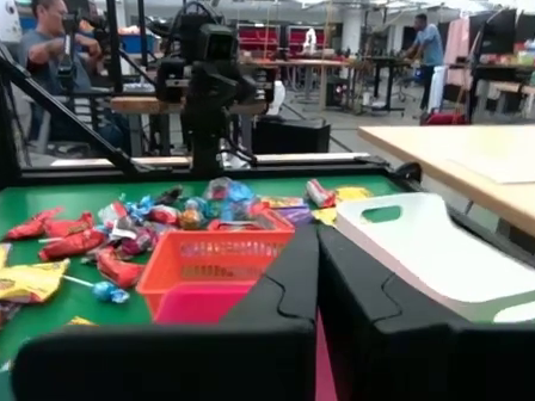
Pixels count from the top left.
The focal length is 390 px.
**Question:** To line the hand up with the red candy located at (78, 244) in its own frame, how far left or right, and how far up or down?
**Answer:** 9.8 inches to the left, 6.9 inches down

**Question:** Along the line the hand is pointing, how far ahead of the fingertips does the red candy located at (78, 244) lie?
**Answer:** 12.5 inches

